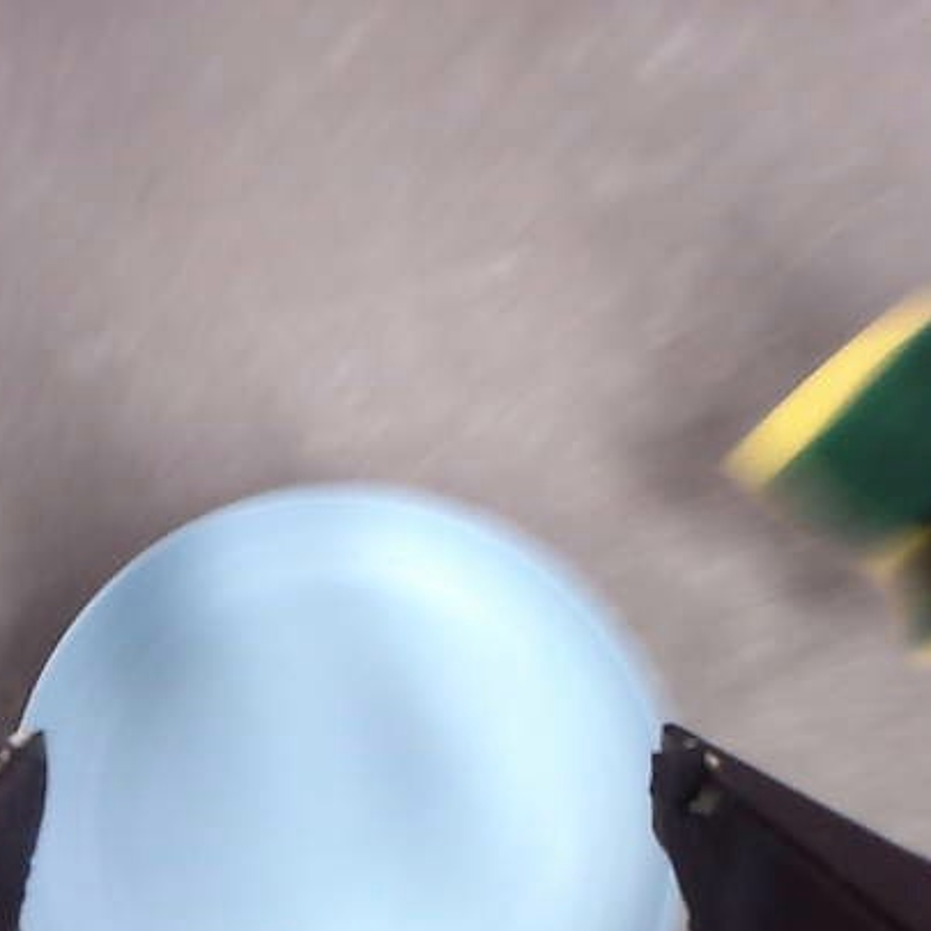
1. how much sideways and how much vertical for the gripper to target the plate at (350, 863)
(in millimeters) Return JSON. Count right and down as positive.
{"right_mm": 0, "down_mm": 127}
2. Would the gripper still be short of the plate after advancing 300 millimeters in the direction it points? Return JSON.
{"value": false}
